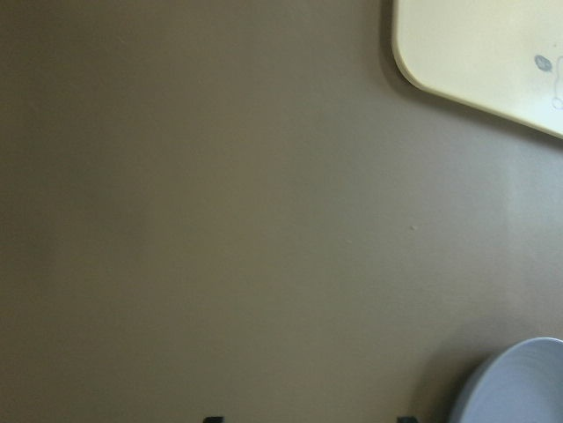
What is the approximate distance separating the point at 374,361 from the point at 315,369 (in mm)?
51

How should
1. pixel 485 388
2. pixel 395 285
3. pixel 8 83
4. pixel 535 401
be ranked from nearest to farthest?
pixel 8 83 < pixel 395 285 < pixel 485 388 < pixel 535 401

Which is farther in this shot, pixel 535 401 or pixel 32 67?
pixel 535 401

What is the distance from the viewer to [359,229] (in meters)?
0.318

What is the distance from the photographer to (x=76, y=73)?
0.243m

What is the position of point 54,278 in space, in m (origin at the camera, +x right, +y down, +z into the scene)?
(-0.129, 0.036, 0.232)

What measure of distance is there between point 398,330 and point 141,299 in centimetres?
19.9

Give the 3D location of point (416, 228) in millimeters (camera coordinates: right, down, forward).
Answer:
(112, 12, 342)

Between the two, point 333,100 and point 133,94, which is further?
point 333,100

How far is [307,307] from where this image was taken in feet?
0.969

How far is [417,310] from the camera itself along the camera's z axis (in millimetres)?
336

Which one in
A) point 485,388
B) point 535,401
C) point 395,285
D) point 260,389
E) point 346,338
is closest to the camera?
point 260,389

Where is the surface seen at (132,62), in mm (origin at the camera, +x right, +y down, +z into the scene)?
(-94, -95, 257)

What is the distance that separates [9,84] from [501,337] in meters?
0.426

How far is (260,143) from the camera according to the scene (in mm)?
290

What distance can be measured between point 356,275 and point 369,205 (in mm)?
56

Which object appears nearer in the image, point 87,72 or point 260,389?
point 87,72

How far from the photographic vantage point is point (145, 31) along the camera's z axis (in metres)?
0.262

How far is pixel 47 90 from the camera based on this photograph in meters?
0.237

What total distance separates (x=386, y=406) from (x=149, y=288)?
0.203 meters

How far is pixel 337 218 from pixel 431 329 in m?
0.127

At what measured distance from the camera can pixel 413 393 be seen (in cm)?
32.8

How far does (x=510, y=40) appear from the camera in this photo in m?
0.404
